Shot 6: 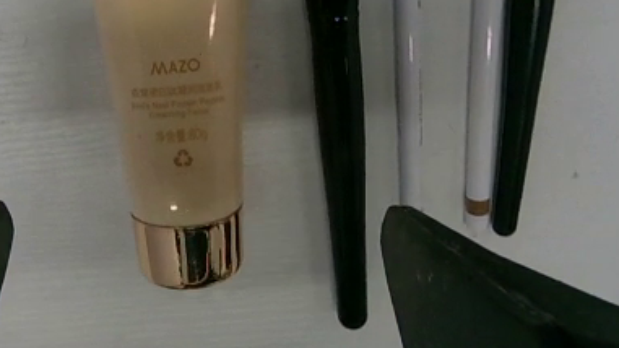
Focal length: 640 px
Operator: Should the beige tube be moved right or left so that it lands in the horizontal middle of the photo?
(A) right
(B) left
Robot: A
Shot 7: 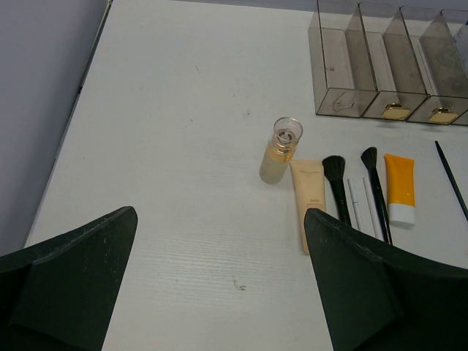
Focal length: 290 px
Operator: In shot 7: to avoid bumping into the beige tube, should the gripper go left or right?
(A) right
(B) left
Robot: B
